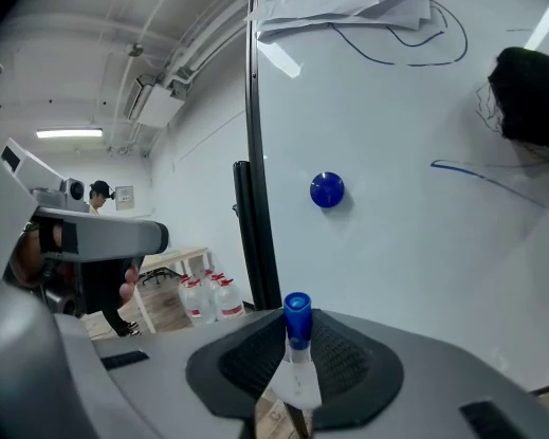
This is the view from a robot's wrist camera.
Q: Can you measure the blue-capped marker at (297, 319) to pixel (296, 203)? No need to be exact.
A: Close to 101 mm.
